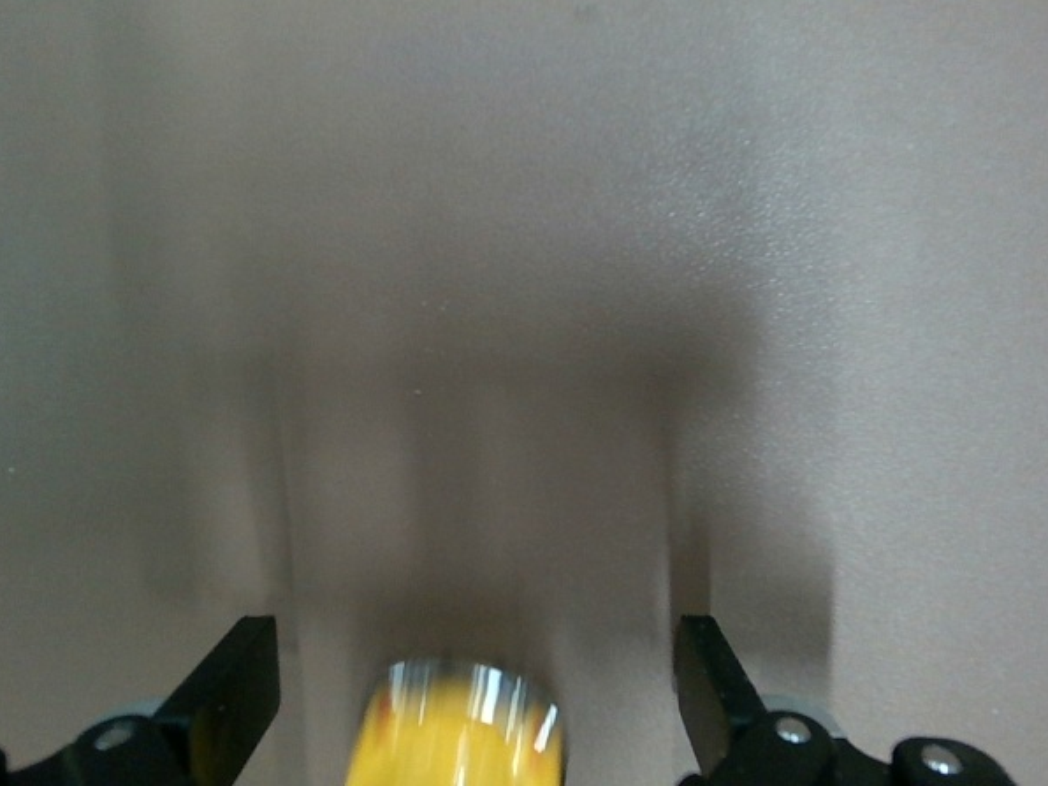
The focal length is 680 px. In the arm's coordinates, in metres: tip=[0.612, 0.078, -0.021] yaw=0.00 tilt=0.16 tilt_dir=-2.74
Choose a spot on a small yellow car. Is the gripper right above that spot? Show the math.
Small yellow car: pixel (443, 723)
Going straight down, the gripper lands at: (479, 629)
Gap right in the image ≈ -0.003 m
Gap up in the image ≈ -0.007 m
Image right, in the arm's axes = (cos(yaw), sin(yaw)) = (cos(0.00), sin(0.00)) = (1.000, 0.000)
Image up, in the arm's axes = (-sin(yaw), cos(yaw)) = (0.000, 1.000)
Move = gap right × image right + gap up × image up = -0.003 × (1.000, 0.000) + (-0.007) × (0.000, 1.000) = (-0.003, -0.007) m
Target = tip + move = (0.612, 0.078) + (-0.003, -0.007) = (0.609, 0.071) m
Length of the move = √((-0.003)² + (-0.007)²) = 0.008 m
Lined up (within 0.02 m)? 0.008 < 0.02, so yes
